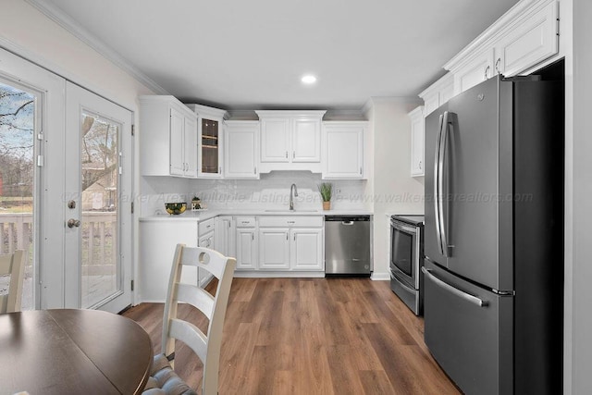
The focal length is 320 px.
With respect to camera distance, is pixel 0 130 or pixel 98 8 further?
pixel 98 8

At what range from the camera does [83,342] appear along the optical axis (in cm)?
94

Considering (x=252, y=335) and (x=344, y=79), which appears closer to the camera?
(x=252, y=335)

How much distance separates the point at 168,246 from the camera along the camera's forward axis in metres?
3.45

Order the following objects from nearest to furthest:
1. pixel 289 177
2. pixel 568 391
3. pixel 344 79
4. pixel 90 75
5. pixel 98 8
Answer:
pixel 568 391 → pixel 98 8 → pixel 90 75 → pixel 344 79 → pixel 289 177

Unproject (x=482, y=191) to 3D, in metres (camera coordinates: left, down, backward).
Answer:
(-0.96, -0.03, -1.66)

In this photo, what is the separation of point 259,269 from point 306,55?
2.82 metres

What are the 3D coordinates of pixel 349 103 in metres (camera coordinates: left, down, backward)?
(-0.75, -1.34, -4.60)

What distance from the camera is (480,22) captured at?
2.40 metres

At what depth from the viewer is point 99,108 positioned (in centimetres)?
273

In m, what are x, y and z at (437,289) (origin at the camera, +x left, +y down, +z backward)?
(-0.93, 0.60, -2.13)

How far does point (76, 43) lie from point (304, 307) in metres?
3.02

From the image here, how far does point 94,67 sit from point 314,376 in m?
2.91

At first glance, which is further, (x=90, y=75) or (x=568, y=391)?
(x=90, y=75)

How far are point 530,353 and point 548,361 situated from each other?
97mm

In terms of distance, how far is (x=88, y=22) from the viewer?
2.38 m

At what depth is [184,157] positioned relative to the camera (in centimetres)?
400

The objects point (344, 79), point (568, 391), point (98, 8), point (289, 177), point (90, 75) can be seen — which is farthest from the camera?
point (289, 177)

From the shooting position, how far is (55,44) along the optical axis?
2252 mm

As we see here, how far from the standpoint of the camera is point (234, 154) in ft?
15.6

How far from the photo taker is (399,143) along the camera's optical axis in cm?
434

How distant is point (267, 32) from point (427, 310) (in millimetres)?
2408

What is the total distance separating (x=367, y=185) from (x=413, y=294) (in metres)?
1.87
